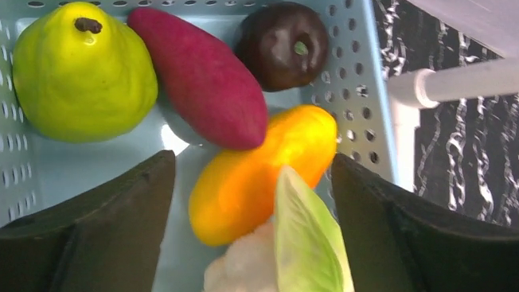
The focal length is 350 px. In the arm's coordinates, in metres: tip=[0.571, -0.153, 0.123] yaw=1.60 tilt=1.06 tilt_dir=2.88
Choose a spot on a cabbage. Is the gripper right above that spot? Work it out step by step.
Cabbage: pixel (300, 252)
Going straight down, the gripper lands at: (186, 160)
Error right in the image ~ 0.033 m
Error up in the image ~ -0.045 m
Image right, in the arm's axes = (cos(yaw), sin(yaw)) = (cos(1.60), sin(1.60)) = (-0.029, 1.000)
Image up, in the arm's axes = (-sin(yaw), cos(yaw)) = (-1.000, -0.029)
Move = error right * image right + error up * image up = 0.033 * (-0.029, 1.000) + (-0.045) * (-1.000, -0.029) = (0.044, 0.034) m
Goal = tip + move = (0.571, -0.153) + (0.044, 0.034) = (0.615, -0.119) m
Length of the move = sqrt(0.044**2 + 0.034**2) = 0.056 m
Lined up (within 0.02 m)? 0.056 >= 0.02, so no
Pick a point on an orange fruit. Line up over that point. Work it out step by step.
Orange fruit: pixel (260, 173)
Going straight down, the gripper lands at: (186, 160)
Error right in the image ~ 0.028 m
Error up in the image ~ -0.007 m
Image right, in the arm's axes = (cos(yaw), sin(yaw)) = (cos(1.60), sin(1.60)) = (-0.029, 1.000)
Image up, in the arm's axes = (-sin(yaw), cos(yaw)) = (-1.000, -0.029)
Move = error right * image right + error up * image up = 0.028 * (-0.029, 1.000) + (-0.007) * (-1.000, -0.029) = (0.006, 0.028) m
Goal = tip + move = (0.571, -0.153) + (0.006, 0.028) = (0.577, -0.125) m
Length of the move = sqrt(0.006**2 + 0.028**2) = 0.029 m
Lined up before the move (within 0.02 m)? 0.029 >= 0.02, so no
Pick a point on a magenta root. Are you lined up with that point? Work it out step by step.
Magenta root: pixel (200, 77)
Going straight down, the gripper lands at: (186, 160)
Error right in the image ~ -0.009 m (measured parallel to the ground, though from here the point appears right of the landing spot)
Error up in the image ~ 0.046 m
Image right, in the arm's axes = (cos(yaw), sin(yaw)) = (cos(1.60), sin(1.60)) = (-0.029, 1.000)
Image up, in the arm's axes = (-sin(yaw), cos(yaw)) = (-1.000, -0.029)
Move = error right * image right + error up * image up = -0.009 * (-0.029, 1.000) + 0.046 * (-1.000, -0.029) = (-0.046, -0.010) m
Goal = tip + move = (0.571, -0.153) + (-0.046, -0.010) = (0.525, -0.163) m
Length of the move = sqrt((-0.046)**2 + (-0.010)**2) = 0.047 m
Lined up (within 0.02 m)? 0.047 >= 0.02, so no
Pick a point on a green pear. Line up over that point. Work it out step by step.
Green pear: pixel (81, 73)
Going straight down, the gripper lands at: (186, 160)
Error right in the image ~ -0.068 m
Error up in the image ~ 0.037 m
Image right, in the arm's axes = (cos(yaw), sin(yaw)) = (cos(1.60), sin(1.60)) = (-0.029, 1.000)
Image up, in the arm's axes = (-sin(yaw), cos(yaw)) = (-1.000, -0.029)
Move = error right * image right + error up * image up = -0.068 * (-0.029, 1.000) + 0.037 * (-1.000, -0.029) = (-0.035, -0.069) m
Goal = tip + move = (0.571, -0.153) + (-0.035, -0.069) = (0.536, -0.222) m
Length of the move = sqrt((-0.035)**2 + (-0.069)**2) = 0.077 m
Lined up before the move (within 0.02 m)? 0.077 >= 0.02, so no
